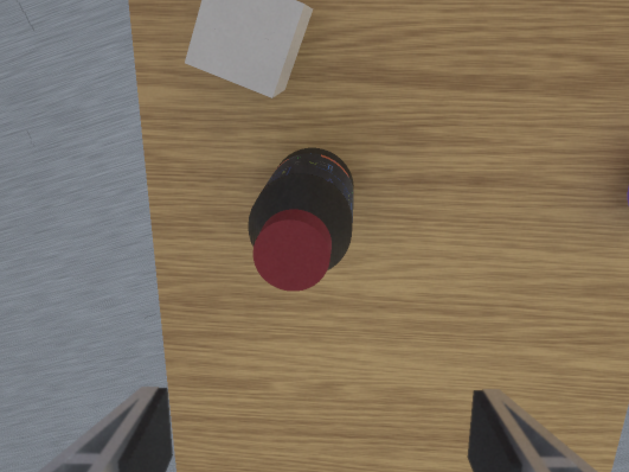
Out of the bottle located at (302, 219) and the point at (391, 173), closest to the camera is the bottle located at (302, 219).
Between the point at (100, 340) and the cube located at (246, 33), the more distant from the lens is the point at (100, 340).
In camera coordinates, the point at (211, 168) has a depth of 29.3 cm.
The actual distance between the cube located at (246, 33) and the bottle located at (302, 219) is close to 9.1 cm.
